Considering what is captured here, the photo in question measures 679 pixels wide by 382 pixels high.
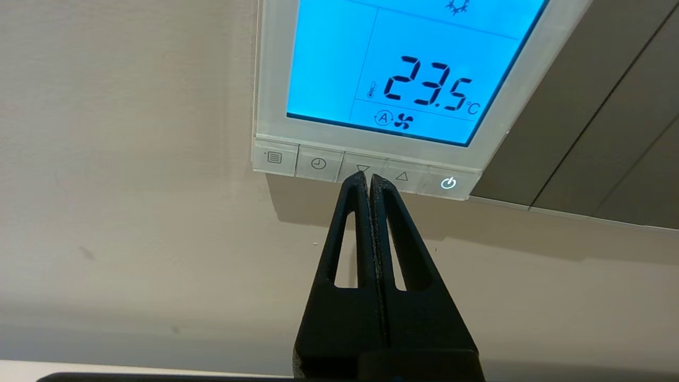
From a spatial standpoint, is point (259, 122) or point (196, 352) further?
point (196, 352)

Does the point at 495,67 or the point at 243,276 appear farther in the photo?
the point at 243,276

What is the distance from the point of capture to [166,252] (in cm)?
18.7

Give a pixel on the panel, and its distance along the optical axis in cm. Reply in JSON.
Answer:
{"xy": [275, 63], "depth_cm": 10.1}

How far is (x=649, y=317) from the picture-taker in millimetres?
243

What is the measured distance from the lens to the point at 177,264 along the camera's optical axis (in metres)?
0.19

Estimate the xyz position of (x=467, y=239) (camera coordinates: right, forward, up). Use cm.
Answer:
(6.7, 18.1, -2.3)

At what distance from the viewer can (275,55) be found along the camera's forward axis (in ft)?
0.33

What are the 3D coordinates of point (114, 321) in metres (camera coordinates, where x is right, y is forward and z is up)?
(-0.156, 0.237, -0.088)

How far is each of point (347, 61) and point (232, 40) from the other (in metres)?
0.04

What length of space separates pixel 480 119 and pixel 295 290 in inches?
5.88

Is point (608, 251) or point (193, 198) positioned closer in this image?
point (193, 198)

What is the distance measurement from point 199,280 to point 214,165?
0.298 ft

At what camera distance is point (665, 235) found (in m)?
0.18

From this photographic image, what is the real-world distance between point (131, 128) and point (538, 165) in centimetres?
15.8

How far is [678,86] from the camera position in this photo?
0.367 ft

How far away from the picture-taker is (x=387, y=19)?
0.309 ft

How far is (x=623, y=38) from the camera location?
10.3 centimetres
